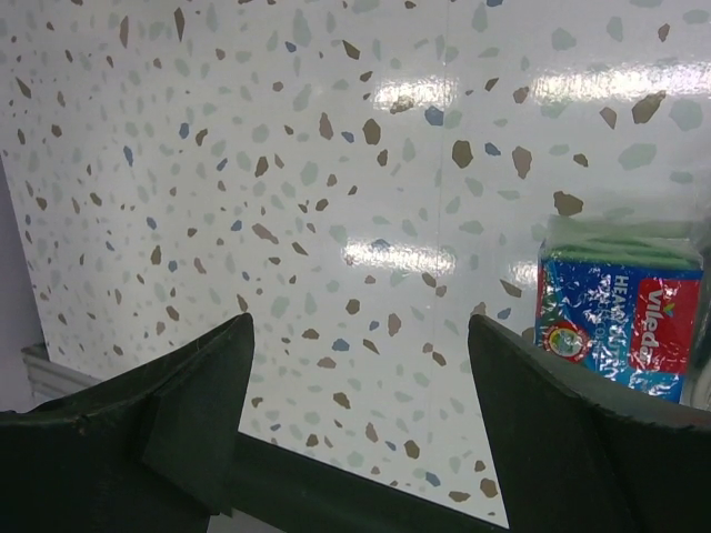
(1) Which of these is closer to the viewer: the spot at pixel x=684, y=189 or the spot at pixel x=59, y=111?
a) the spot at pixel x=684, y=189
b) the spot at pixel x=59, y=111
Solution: a) the spot at pixel x=684, y=189
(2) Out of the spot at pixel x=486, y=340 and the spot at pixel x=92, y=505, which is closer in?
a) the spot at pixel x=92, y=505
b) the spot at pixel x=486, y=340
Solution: a) the spot at pixel x=92, y=505
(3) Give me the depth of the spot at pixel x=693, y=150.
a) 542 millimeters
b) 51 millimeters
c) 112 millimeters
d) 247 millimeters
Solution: d) 247 millimeters
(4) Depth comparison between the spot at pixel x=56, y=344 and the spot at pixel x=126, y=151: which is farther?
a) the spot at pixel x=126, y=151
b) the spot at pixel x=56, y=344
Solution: b) the spot at pixel x=56, y=344
